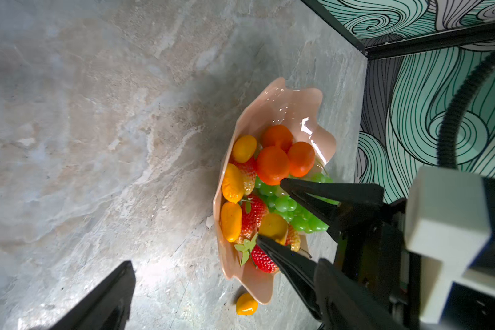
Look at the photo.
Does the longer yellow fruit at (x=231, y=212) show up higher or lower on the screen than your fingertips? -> Higher
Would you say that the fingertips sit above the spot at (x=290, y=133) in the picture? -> No
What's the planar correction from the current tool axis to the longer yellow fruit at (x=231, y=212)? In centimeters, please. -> Right by 0.6 centimetres / down by 6.3 centimetres
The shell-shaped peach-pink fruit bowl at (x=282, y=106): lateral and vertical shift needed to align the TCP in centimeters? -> Right by 7.4 centimetres / up by 1.3 centimetres
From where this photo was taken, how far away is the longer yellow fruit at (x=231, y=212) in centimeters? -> 21.4 centimetres
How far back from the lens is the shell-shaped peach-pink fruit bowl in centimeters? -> 27.1 centimetres
